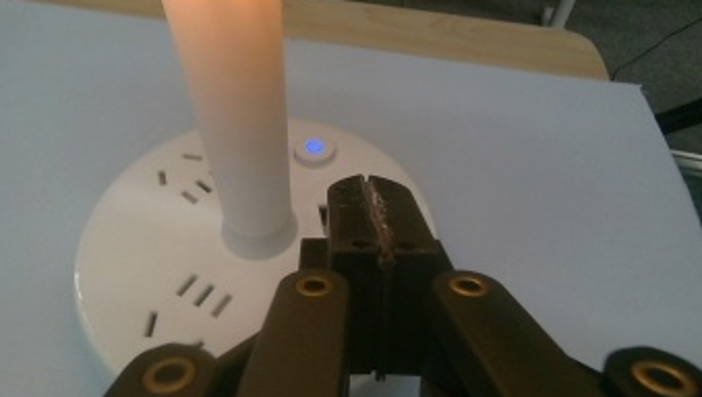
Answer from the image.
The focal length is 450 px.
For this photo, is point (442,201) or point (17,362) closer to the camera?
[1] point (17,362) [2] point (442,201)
1
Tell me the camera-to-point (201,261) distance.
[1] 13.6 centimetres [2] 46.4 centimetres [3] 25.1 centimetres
1
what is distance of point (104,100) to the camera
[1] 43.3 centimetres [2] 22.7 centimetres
2
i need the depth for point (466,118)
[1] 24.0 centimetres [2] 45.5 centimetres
1
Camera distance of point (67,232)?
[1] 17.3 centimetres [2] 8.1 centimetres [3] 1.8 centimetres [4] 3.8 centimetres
1
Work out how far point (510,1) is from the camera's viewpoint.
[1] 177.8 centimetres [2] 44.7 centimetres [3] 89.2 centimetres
1
